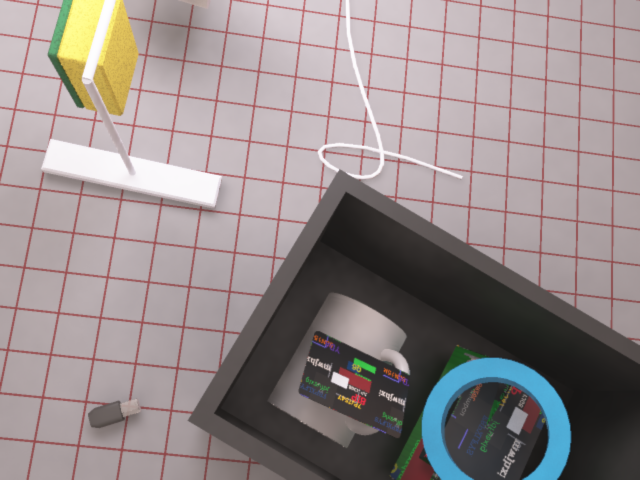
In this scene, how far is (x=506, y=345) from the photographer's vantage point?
0.636 meters

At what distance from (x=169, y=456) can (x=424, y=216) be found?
0.320 metres

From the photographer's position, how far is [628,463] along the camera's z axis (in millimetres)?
506

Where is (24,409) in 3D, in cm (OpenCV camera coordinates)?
(-25.3, 14.5, 60.0)

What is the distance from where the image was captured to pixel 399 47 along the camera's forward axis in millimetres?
713

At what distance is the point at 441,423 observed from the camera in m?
0.517

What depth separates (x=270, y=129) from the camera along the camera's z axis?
2.226 ft

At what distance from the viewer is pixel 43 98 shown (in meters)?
0.660

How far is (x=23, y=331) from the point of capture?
0.614m

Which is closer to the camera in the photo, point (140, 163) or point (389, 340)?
point (389, 340)

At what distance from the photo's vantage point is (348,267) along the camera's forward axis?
0.655 meters

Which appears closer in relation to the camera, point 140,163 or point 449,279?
point 449,279

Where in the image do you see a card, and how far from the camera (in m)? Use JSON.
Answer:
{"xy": [355, 384], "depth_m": 0.521}

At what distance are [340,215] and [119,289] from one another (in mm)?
221

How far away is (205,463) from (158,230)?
21.2 cm

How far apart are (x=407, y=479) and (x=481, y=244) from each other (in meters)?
0.237

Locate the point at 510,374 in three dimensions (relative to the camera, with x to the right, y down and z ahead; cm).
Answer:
(14.0, 9.9, 51.4)

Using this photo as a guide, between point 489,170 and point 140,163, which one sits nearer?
point 140,163

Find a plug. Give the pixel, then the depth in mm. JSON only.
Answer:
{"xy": [112, 413], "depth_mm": 596}
